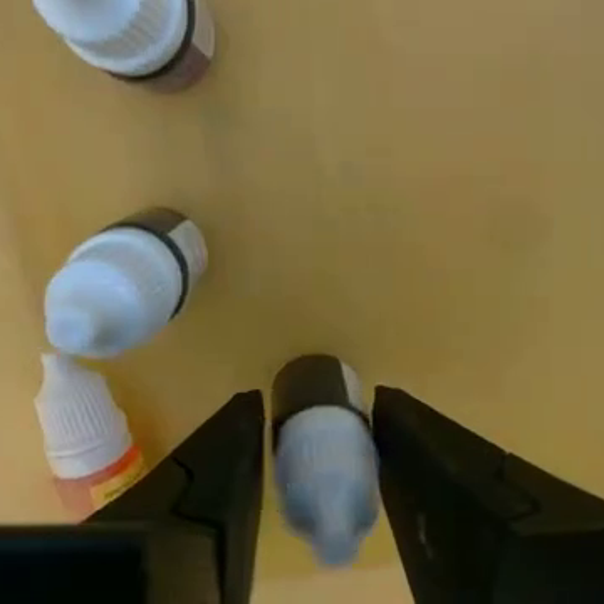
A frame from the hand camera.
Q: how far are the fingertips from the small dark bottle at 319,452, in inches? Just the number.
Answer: 0.9
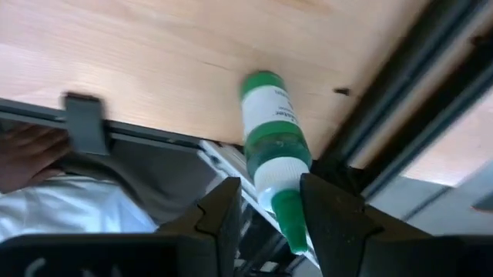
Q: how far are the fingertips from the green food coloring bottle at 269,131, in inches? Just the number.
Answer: 1.3
